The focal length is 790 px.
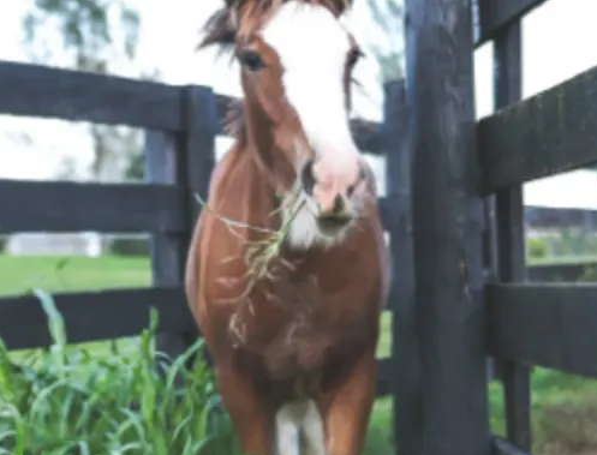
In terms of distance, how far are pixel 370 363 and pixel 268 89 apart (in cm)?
86

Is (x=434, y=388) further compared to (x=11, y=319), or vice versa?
(x=11, y=319)

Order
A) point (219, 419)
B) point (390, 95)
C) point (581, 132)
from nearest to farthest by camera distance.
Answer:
point (581, 132)
point (219, 419)
point (390, 95)

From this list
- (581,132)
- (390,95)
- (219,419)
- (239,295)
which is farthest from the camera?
(390,95)

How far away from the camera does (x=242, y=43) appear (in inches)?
83.3

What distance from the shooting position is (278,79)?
1.99 metres

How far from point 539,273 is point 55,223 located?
3529 millimetres

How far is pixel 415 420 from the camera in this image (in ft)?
13.0

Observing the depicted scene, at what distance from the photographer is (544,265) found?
5.45m

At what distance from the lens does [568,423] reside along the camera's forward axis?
382 cm

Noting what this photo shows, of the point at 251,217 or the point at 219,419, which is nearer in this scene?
the point at 251,217

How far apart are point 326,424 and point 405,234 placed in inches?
74.7

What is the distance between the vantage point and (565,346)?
1602 mm

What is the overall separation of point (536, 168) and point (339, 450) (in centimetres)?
99

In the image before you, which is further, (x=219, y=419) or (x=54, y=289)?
(x=54, y=289)

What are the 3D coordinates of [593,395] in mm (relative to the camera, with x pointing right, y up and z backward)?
(1727, -983, -4598)

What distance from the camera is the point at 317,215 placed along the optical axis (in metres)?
1.77

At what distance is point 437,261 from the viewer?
6.79 feet

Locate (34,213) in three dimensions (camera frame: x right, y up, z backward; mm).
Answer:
(-997, 54, -2994)

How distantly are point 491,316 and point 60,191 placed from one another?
1.81 m

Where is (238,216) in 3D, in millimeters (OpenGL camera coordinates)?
(-179, 32, -2356)

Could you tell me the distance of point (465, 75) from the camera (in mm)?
2057

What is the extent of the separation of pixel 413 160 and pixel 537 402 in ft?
9.41
